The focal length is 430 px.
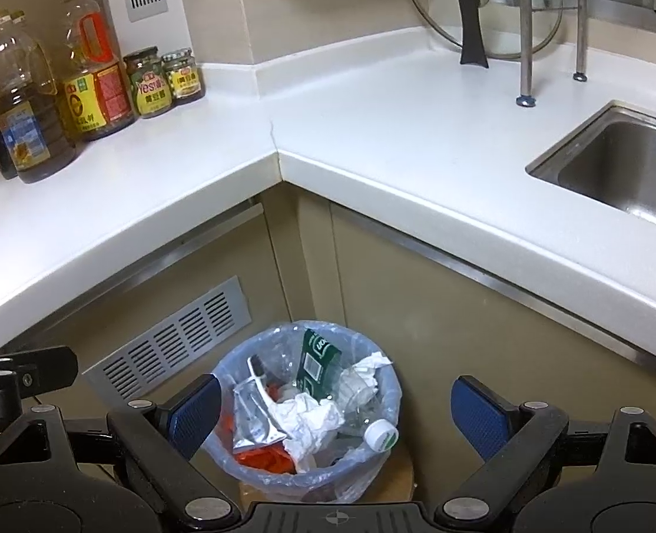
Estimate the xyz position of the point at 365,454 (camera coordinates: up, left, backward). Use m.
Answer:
(-0.196, -0.039, -0.432)

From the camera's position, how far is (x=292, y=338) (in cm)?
60.3

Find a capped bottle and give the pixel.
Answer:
(380, 436)

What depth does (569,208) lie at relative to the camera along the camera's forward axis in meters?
0.329

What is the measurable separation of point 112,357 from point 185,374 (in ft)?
0.361

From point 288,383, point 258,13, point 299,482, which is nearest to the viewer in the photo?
point 299,482

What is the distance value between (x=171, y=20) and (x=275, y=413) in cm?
72.6

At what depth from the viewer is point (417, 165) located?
1.363 feet

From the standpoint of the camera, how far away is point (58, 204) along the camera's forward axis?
1.592 feet

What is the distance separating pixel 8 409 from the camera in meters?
0.100

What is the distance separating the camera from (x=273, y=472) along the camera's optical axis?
1.486 ft

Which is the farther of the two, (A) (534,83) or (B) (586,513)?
(A) (534,83)

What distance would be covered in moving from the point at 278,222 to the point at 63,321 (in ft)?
0.939

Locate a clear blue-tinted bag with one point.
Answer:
(242, 463)

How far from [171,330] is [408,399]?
0.322 metres

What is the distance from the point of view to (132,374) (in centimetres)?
48.3

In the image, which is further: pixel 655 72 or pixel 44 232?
pixel 655 72

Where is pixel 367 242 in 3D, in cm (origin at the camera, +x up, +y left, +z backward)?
(2.6, -4.3, -48.1)

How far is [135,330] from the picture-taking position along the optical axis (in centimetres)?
46.5
